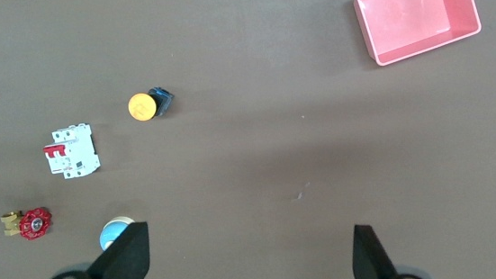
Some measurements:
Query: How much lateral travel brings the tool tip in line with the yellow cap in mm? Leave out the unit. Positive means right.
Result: -175
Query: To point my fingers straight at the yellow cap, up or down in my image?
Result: up
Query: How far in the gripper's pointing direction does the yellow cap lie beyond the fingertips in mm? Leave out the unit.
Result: 329
